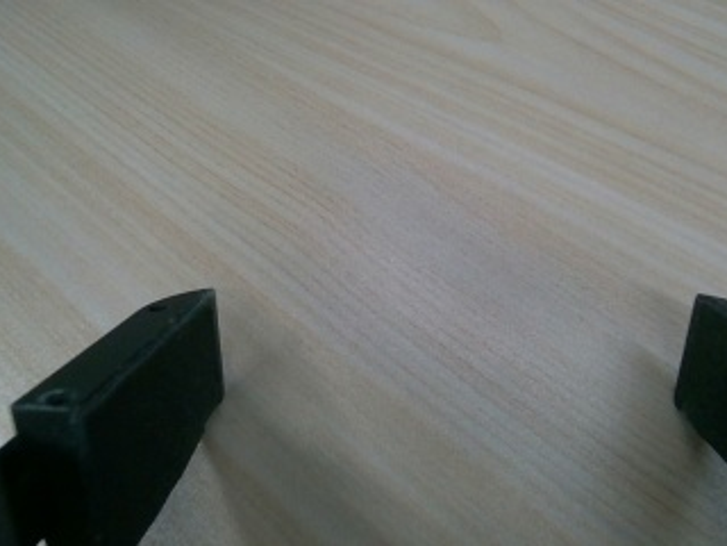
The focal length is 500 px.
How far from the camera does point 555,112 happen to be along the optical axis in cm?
13.1

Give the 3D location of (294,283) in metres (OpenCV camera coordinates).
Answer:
(-0.015, 0.002, 0.112)

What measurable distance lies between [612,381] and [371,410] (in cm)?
4.9

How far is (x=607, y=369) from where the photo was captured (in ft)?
0.323

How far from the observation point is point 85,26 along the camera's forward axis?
0.158 metres

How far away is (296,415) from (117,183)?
0.251 feet

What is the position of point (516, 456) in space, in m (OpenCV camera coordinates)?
(0.029, 0.035, 0.092)

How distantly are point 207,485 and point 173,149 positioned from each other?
0.084m

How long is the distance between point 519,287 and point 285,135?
72 mm

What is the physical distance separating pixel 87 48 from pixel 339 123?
0.274ft

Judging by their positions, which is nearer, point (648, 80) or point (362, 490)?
point (362, 490)

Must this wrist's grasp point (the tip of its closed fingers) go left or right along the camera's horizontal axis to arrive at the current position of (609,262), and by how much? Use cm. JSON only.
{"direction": "right", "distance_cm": 4.0}

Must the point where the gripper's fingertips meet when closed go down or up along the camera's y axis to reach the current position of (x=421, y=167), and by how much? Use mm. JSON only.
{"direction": "up", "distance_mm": 33}

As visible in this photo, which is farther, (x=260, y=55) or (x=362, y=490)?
(x=260, y=55)

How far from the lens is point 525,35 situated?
0.146 metres

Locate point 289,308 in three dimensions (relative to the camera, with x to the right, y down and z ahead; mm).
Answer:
(-16, 8, 110)

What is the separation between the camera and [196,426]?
80mm

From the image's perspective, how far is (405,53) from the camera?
0.476 ft

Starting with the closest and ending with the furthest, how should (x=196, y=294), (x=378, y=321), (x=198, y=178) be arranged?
(x=196, y=294) < (x=378, y=321) < (x=198, y=178)

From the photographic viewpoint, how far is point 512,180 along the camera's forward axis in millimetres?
122

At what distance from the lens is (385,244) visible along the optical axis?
0.116m

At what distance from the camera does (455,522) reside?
0.088m

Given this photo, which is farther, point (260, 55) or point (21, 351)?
point (260, 55)

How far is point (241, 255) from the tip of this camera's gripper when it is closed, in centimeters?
4.6

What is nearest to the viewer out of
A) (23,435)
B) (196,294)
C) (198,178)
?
(23,435)

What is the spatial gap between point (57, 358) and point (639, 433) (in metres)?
0.120

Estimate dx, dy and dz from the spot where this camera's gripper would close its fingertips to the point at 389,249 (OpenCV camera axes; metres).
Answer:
(-0.011, -0.012, 0.003)
